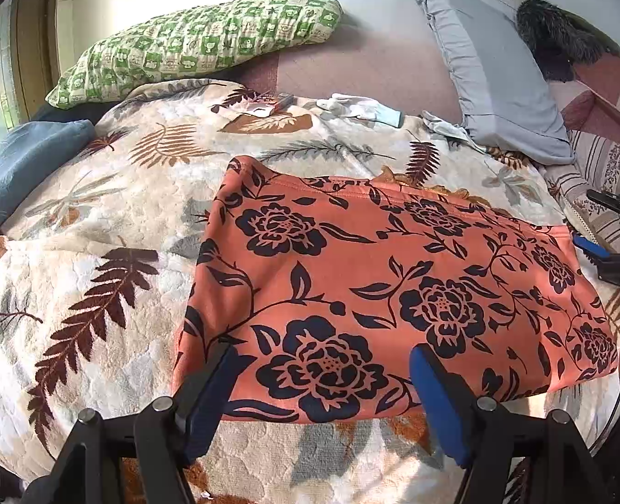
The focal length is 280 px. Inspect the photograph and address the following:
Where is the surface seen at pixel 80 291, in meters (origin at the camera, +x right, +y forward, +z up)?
(-0.202, 0.184, -0.029)

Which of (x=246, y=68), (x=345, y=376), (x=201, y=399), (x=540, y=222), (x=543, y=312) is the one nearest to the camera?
(x=201, y=399)

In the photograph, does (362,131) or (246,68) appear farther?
(246,68)

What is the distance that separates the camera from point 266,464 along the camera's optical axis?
13.6cm

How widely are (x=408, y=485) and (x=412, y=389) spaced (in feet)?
0.243

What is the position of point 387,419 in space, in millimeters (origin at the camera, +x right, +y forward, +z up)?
(52, 163, -114)

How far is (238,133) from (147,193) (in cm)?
19.1

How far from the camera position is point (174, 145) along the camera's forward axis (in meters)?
0.377

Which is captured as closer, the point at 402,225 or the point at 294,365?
the point at 294,365

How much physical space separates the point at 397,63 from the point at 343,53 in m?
0.131

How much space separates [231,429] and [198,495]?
0.178 feet

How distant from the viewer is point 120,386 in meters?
0.147

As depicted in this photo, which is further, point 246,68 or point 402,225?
point 246,68

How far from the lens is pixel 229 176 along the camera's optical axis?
0.873ft

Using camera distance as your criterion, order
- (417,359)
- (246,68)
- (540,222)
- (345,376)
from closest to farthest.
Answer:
1. (417,359)
2. (345,376)
3. (540,222)
4. (246,68)

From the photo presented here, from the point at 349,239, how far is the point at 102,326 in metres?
0.220

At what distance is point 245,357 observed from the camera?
165mm

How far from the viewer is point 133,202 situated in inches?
11.03

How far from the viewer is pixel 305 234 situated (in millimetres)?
238

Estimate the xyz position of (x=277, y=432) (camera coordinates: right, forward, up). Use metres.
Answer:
(-0.022, 0.151, -0.113)

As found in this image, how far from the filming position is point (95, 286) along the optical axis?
19.2 centimetres

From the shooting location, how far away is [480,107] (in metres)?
0.463

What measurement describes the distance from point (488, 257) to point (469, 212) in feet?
0.314
